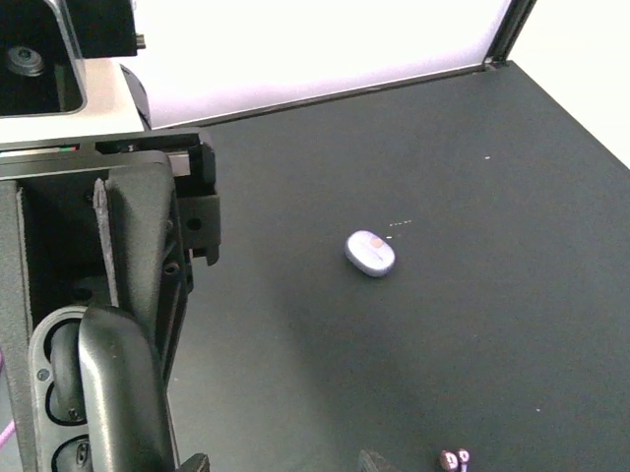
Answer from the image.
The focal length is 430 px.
A string stretched from point (448,395) to point (114,412) would measure 42.7 cm.
The distance between the lens and point (521,430) is 44.4 cm.
Between point (223,204) and point (521,128), the object deeper in the scene is point (521,128).
The range from the camera to point (534,204) is 62.4 cm.
The nearer to the camera, of point (114,412) and point (515,126), is point (114,412).
The distance from the camera to point (448,395) is 45.5 cm.
